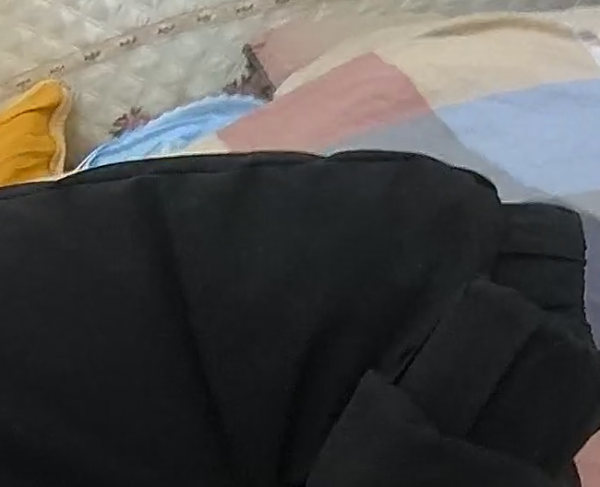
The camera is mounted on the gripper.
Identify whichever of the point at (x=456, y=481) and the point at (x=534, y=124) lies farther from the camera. point at (x=534, y=124)
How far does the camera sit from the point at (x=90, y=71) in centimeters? 73.2
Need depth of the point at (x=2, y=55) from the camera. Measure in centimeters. 69.7
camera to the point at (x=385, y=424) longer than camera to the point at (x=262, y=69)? no
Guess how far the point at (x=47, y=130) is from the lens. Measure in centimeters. 68.9
